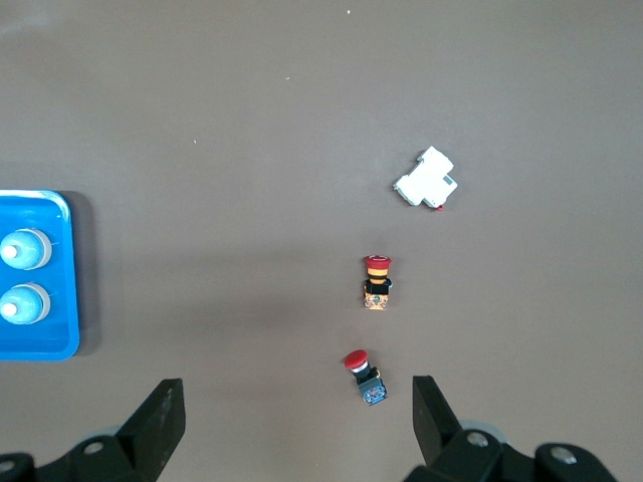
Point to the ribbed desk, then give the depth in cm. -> Can't see any ribbed desk
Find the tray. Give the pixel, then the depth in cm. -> column 61, row 270, 60.9 cm
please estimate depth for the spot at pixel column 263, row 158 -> 58.4 cm
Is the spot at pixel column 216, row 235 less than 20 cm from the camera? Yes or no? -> No
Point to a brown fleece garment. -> No brown fleece garment visible
